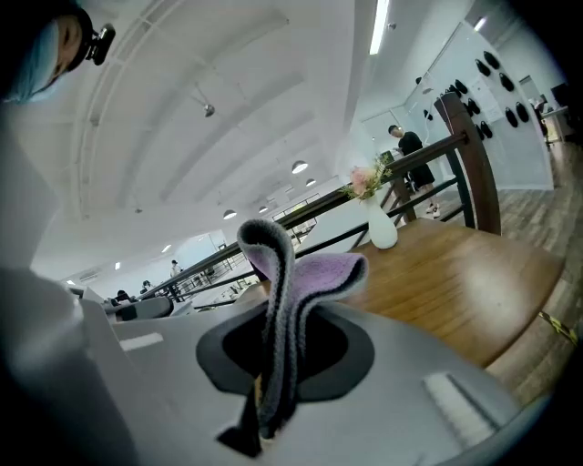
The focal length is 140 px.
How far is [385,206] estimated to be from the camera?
2.05 metres

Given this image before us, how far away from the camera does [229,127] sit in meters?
2.95

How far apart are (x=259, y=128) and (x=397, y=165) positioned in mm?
4151

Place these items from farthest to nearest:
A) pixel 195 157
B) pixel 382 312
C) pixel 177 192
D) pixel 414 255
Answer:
pixel 177 192 → pixel 195 157 → pixel 414 255 → pixel 382 312

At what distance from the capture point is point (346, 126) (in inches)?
89.83

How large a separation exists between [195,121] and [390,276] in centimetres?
406.4

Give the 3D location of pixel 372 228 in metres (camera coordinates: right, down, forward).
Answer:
(0.341, -0.011, 0.515)

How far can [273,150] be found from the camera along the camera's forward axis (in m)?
4.61

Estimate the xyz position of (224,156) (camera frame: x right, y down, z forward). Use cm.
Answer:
(-204.6, -240.4, 383.6)

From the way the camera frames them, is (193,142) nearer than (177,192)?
Yes

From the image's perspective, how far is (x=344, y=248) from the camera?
2.17m

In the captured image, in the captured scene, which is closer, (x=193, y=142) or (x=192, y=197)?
(x=193, y=142)

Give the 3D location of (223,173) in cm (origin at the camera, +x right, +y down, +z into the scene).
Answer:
(-240.2, -214.6, 458.3)

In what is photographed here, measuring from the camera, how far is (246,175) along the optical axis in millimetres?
5341

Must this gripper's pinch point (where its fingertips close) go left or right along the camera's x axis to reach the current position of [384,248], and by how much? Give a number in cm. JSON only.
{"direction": "right", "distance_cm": 39.9}

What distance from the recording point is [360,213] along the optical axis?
2178 millimetres

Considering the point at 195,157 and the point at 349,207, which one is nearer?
the point at 349,207

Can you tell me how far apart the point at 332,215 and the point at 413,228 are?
184.5cm

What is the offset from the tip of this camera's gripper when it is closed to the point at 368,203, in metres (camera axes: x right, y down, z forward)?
(0.321, -0.165, 0.389)

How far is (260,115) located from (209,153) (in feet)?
5.95

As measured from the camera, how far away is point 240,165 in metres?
4.63

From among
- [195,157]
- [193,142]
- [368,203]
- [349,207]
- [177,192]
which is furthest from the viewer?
[177,192]

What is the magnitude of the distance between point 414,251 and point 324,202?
47.8 cm

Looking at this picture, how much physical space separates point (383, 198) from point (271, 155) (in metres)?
4.29

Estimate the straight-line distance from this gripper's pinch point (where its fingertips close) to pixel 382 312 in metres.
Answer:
0.29

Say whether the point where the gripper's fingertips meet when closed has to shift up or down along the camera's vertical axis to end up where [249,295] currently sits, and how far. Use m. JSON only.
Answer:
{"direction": "down", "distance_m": 0.312}

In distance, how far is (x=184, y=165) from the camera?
328.0 centimetres
